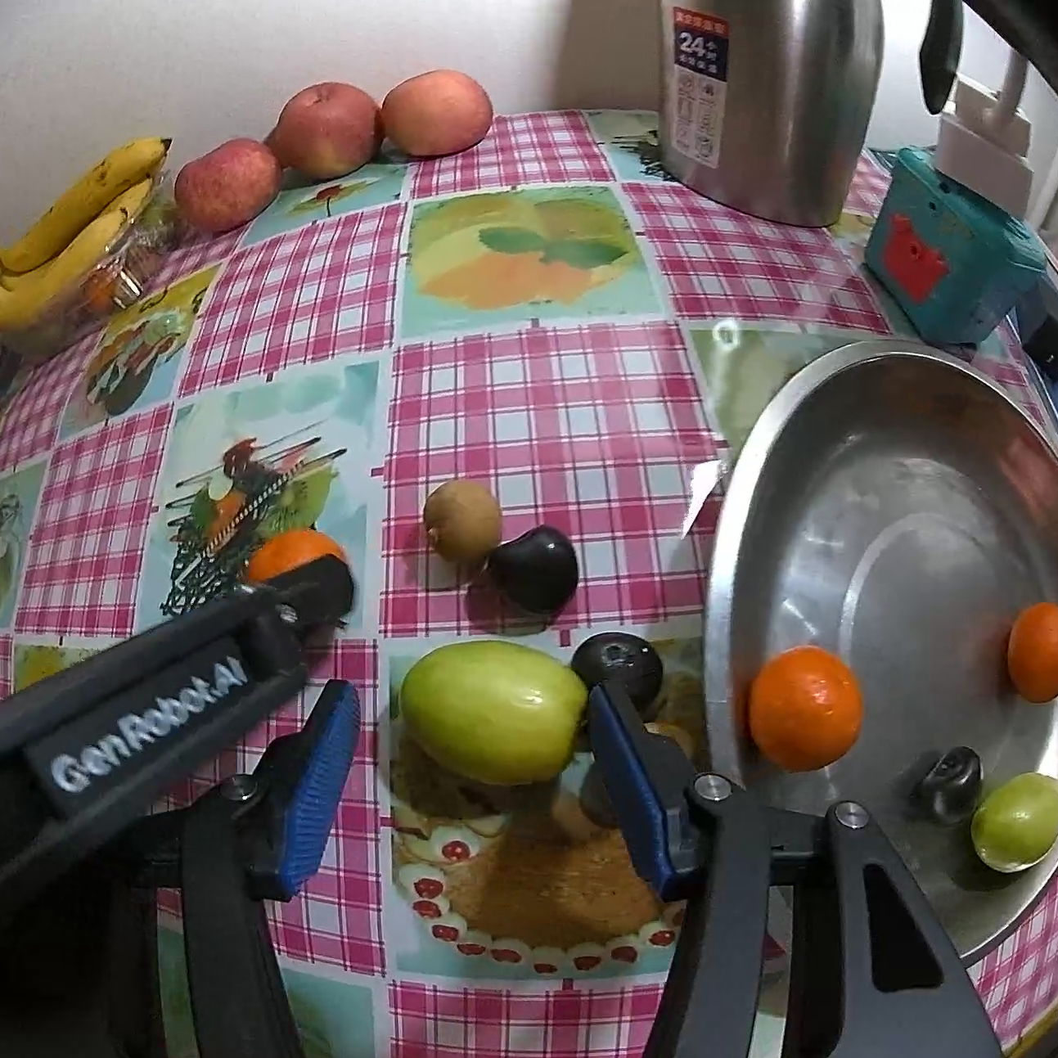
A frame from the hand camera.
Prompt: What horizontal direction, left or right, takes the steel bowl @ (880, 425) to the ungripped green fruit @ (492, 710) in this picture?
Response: left

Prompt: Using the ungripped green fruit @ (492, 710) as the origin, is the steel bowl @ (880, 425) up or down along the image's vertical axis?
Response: up

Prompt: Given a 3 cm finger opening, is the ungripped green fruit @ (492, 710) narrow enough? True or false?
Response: false

